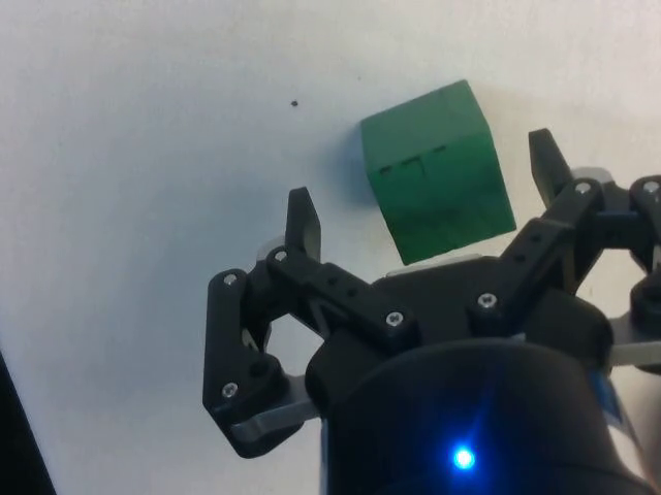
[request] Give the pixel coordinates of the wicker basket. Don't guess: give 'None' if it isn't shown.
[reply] None
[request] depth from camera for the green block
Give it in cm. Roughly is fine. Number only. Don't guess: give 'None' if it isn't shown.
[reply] 23
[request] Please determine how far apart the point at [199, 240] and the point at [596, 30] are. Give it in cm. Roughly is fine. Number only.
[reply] 20
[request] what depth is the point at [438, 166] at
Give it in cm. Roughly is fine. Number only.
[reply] 23
